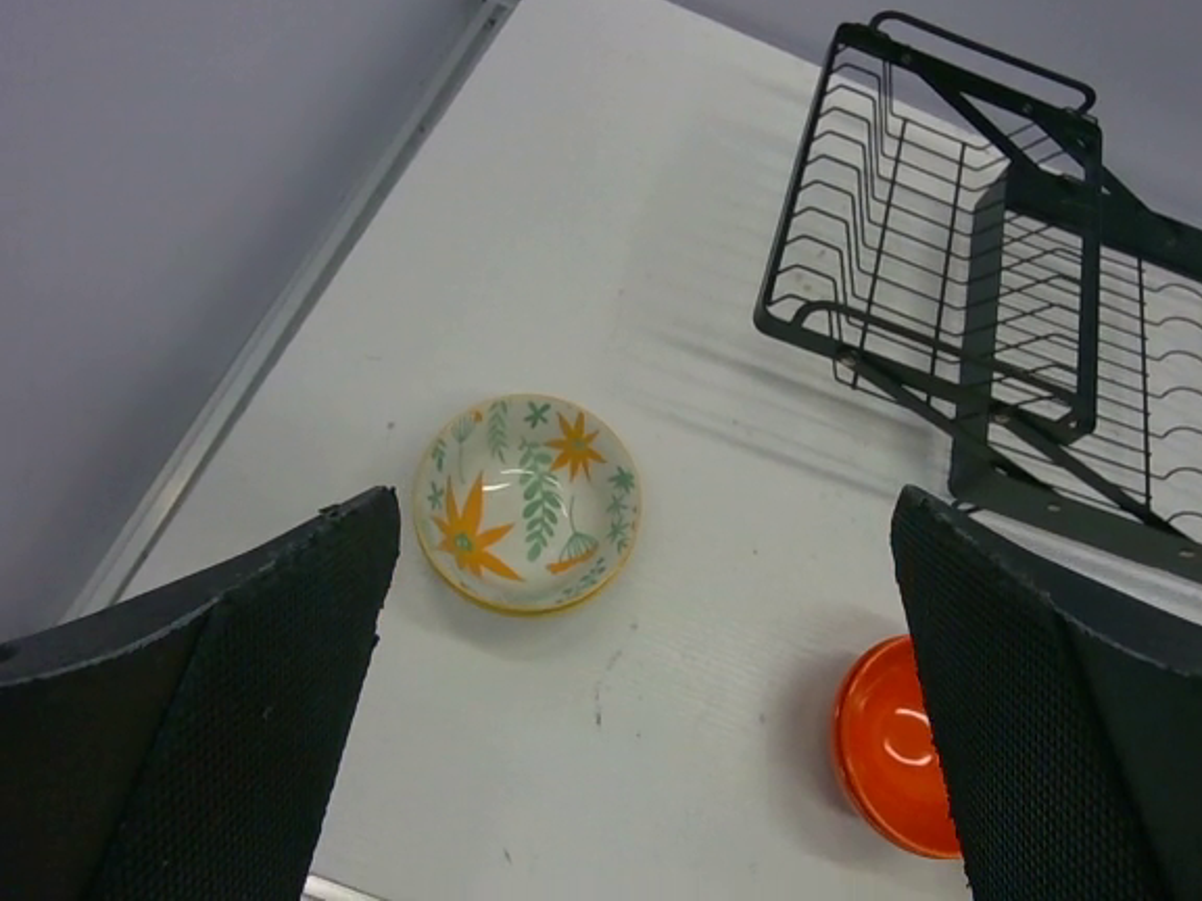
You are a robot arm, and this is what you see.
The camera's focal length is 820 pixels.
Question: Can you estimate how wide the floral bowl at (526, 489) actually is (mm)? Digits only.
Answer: 120

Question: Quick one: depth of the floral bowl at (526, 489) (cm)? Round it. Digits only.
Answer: 48

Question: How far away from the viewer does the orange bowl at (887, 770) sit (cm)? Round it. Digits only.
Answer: 45

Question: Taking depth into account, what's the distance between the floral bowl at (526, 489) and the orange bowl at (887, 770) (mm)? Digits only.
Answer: 258

